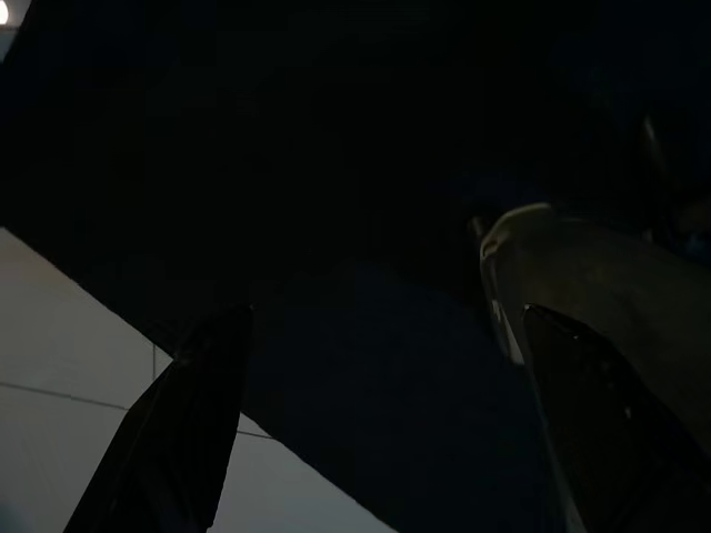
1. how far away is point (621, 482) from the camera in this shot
Somewhere near 71mm.
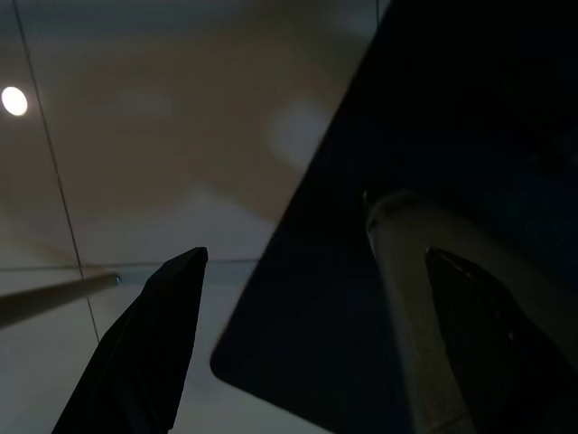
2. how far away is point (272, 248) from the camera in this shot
Somewhere near 628mm.
